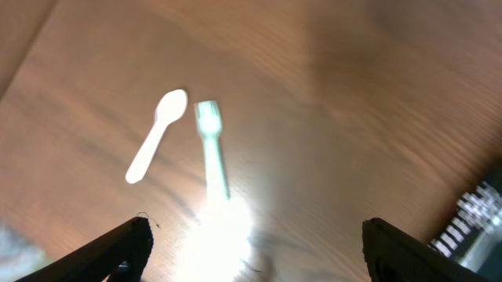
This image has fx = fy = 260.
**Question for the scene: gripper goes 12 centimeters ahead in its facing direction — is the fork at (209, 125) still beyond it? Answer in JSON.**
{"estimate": true}

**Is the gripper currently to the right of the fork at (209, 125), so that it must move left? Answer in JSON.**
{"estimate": true}

